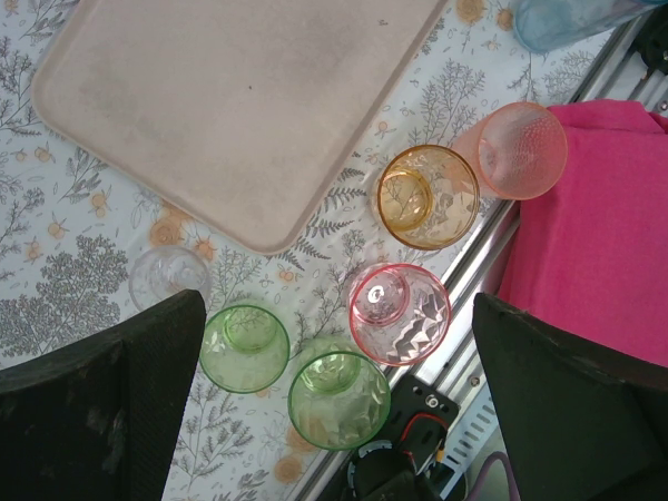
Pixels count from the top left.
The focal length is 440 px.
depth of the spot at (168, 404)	12cm
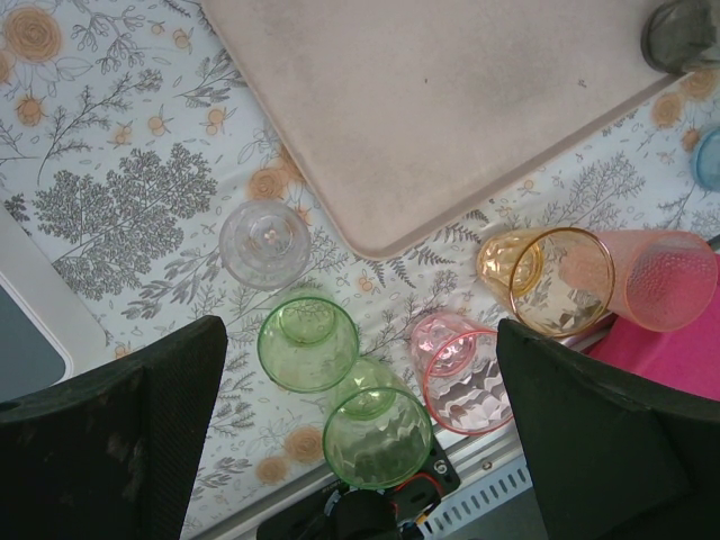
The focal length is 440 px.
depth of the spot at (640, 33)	38cm
